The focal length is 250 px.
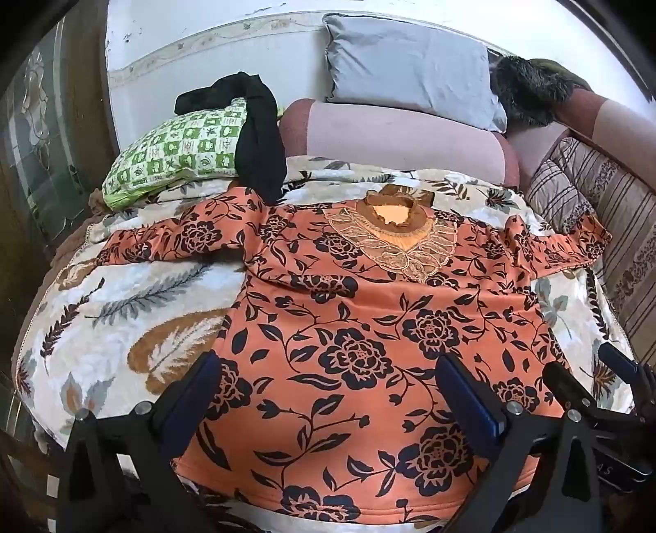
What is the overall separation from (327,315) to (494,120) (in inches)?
36.70

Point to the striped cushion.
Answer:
(574, 189)

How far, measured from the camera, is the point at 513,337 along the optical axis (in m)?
0.271

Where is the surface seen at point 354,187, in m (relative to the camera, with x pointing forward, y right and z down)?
(0.528, 0.059, -0.208)

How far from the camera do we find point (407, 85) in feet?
1.901

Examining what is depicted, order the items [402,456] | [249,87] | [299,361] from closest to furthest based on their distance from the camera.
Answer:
1. [402,456]
2. [299,361]
3. [249,87]

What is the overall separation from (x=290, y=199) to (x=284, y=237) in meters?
0.170

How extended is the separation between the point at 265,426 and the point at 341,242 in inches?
11.31

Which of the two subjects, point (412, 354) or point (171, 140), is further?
point (171, 140)

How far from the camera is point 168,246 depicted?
33.9 cm

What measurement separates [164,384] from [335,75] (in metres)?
0.863

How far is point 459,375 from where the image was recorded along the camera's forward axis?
85mm

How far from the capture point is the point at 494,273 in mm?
353

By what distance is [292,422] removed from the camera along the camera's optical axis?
0.200m

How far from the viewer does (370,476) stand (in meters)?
0.165

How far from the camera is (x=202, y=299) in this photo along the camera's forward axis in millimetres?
315

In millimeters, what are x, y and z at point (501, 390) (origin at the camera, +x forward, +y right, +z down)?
(214, 196, 123)

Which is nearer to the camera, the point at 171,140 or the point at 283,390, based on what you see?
the point at 283,390

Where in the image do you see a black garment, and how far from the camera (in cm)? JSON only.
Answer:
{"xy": [258, 140], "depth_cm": 50.8}
